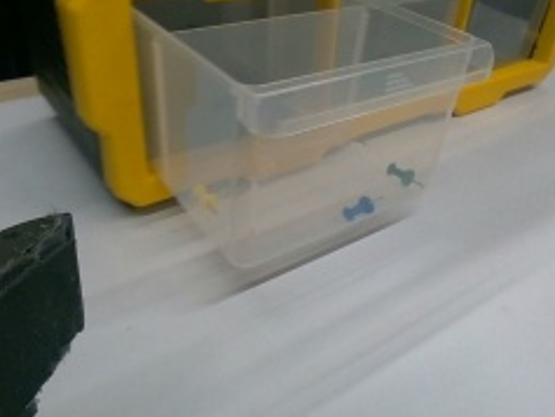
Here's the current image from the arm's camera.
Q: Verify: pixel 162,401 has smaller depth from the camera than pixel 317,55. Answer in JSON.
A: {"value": true}
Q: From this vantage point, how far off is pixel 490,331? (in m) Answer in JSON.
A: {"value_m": 0.217}
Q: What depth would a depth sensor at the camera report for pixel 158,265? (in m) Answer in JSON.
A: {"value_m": 0.240}
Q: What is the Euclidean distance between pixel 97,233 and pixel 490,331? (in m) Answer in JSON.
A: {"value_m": 0.191}
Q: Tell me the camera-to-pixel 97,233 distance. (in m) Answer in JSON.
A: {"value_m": 0.258}
